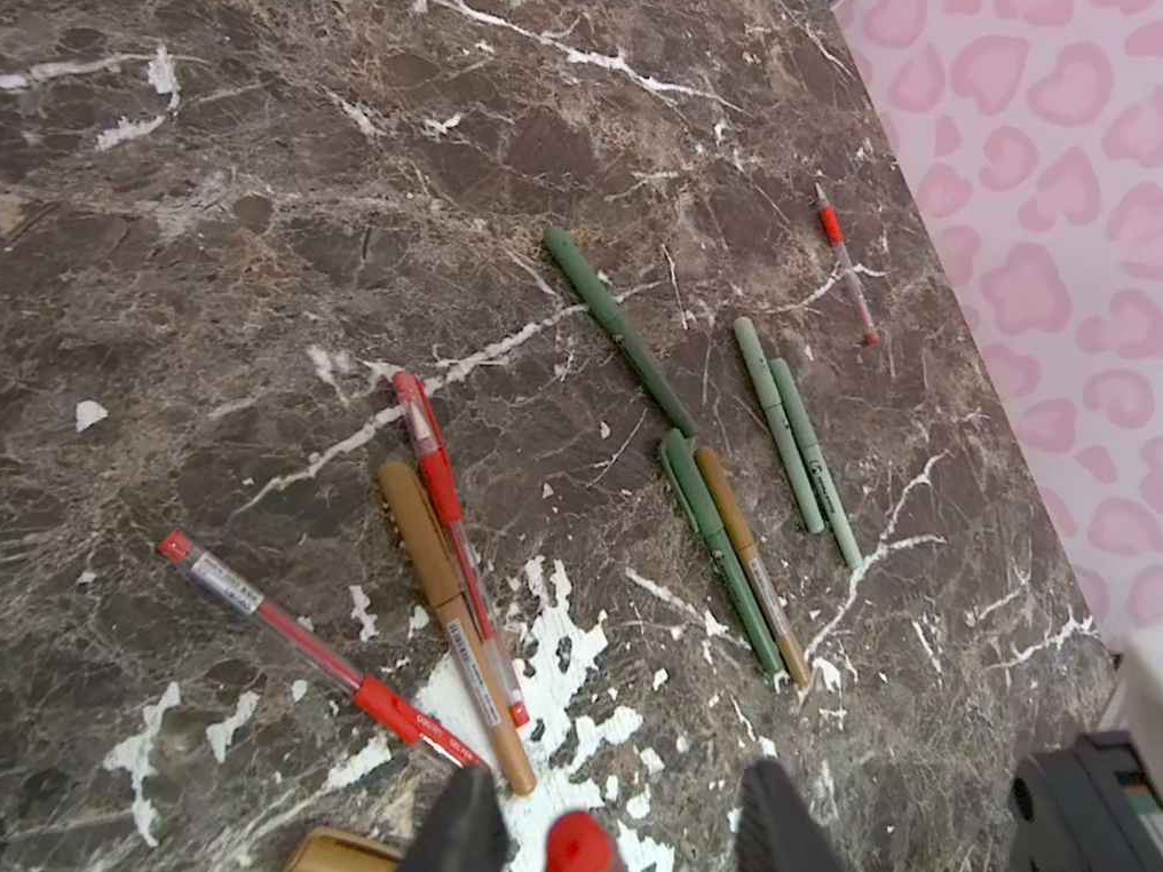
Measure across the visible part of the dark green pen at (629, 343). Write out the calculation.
True span ≈ 13.6 cm
Endpoints: (550, 230), (694, 436)
Span in pixels = sqrt((694 - 550)^2 + (436 - 230)^2) = 251 px
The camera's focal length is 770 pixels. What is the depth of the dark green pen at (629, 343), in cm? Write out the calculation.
Distance = focal length * true span / span in pixels = 770 * 13.6 / 251 = 41.7 cm
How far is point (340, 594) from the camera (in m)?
0.299
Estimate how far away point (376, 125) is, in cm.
38.5
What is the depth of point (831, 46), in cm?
78.2
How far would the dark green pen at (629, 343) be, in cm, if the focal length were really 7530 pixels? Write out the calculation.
Distance = focal length * true span / span in pixels = 7530 * 13.6 / 251 = 408.0 cm
